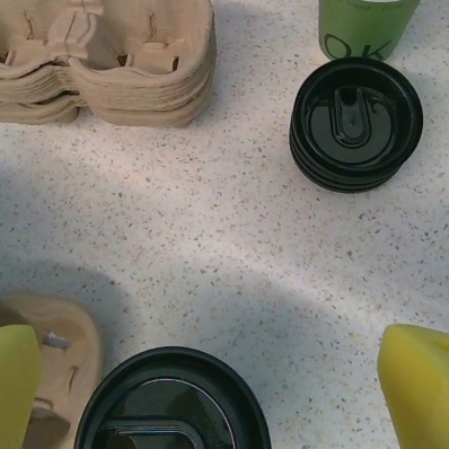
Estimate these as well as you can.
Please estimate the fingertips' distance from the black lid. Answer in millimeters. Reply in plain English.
It's 120 mm.
